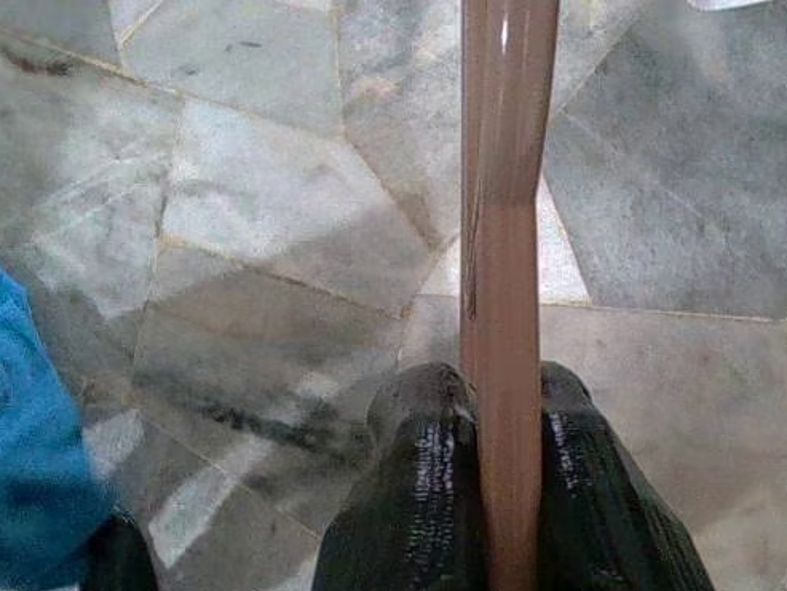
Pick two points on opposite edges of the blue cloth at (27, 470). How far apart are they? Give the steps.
Physical span ≈ 28.2 cm
Opposite edges: (27, 302), (27, 590)
Apparent span = 590 - 302 = 288 px
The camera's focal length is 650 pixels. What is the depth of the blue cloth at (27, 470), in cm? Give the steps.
Distance from the camera = focal length · physical span / apparent span = 650 · 28.2 / 288 = 63.6 cm
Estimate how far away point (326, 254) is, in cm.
67.1
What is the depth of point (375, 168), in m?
0.676
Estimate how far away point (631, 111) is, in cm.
67.8
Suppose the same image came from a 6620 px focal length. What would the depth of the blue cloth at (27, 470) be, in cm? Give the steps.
Distance from the camera = focal length · physical span / apparent span = 6620 · 28.2 / 288 = 648.2 cm
